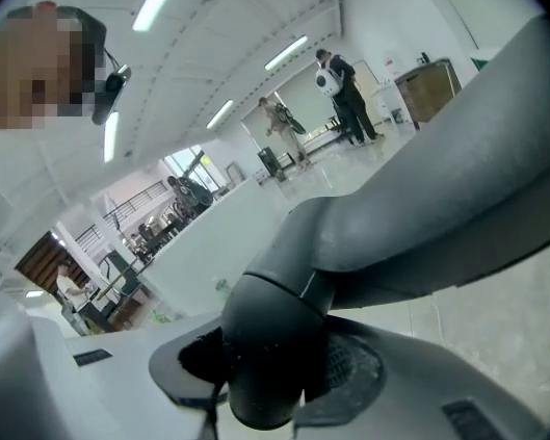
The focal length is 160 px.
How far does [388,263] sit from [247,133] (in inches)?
261.53

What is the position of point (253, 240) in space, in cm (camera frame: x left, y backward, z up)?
(20.3, -143.8, -19.3)

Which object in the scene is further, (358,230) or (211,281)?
(211,281)

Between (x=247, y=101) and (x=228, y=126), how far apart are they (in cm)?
129.6

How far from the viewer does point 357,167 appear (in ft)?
5.75

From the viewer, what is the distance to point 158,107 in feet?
7.62

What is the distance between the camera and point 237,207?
1.41 m

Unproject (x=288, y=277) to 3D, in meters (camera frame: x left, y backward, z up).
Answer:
(-0.010, -0.114, -0.043)

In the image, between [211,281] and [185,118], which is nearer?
[211,281]

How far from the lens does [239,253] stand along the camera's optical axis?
4.172 ft

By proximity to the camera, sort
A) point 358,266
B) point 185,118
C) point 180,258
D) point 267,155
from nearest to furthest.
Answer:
1. point 358,266
2. point 180,258
3. point 185,118
4. point 267,155

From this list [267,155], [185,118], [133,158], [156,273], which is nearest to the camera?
[156,273]

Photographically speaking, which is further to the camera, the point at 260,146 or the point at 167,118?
the point at 260,146

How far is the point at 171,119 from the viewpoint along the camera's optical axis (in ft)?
9.85

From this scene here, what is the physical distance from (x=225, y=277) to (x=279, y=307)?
1.12 meters

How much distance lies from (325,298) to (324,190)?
1735 mm

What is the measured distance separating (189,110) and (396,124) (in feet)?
15.69

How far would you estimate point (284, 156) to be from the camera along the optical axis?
584.7cm

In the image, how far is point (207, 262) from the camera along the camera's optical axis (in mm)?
1030

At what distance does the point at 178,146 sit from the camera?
4.25 m

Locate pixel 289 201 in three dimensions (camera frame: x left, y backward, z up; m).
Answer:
(-0.201, -2.152, 0.258)

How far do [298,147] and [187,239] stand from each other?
3197mm

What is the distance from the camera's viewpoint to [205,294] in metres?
0.95
